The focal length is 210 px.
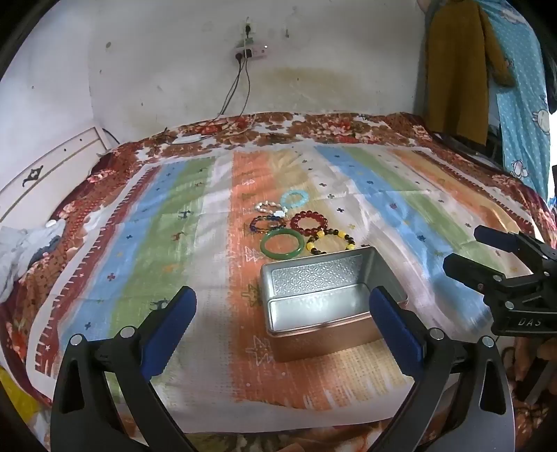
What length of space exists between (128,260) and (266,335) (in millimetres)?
294

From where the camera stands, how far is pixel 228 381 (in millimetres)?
176

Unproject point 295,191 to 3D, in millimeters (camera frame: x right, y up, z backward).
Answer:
(30, 91, -503)

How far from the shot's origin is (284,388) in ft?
0.565

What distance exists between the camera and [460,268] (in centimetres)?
10.8

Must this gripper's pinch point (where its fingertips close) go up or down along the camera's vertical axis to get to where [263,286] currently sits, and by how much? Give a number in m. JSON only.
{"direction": "down", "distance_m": 0.023}

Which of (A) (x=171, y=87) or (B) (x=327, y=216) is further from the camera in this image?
(A) (x=171, y=87)

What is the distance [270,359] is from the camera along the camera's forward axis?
20.1 cm

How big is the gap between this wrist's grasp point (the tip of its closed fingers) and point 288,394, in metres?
0.133

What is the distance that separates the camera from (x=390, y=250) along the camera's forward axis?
1.077 ft

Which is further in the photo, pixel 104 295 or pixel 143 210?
pixel 143 210

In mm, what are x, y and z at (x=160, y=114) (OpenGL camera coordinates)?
(-669, 631, -908)

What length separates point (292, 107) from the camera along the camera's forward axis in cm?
104.4

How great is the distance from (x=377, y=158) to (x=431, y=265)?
550 mm

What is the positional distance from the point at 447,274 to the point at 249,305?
22.5cm

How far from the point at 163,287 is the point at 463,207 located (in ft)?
2.428

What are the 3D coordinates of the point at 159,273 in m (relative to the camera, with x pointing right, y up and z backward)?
(-0.199, -0.071, -0.301)

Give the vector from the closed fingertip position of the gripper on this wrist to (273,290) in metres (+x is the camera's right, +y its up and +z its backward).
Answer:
(-0.011, -0.042, -0.131)

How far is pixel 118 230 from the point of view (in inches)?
15.66

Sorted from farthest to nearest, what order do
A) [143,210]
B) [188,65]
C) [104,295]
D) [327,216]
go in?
[188,65] → [143,210] → [327,216] → [104,295]

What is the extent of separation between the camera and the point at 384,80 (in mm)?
973

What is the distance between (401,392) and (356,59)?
139.9cm

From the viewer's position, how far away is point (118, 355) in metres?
0.047

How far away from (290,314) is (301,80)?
3.778ft

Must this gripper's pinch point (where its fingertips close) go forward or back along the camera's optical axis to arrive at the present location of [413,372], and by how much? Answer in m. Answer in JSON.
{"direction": "back", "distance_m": 0.077}

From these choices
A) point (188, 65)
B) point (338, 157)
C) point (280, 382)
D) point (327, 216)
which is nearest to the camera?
point (280, 382)
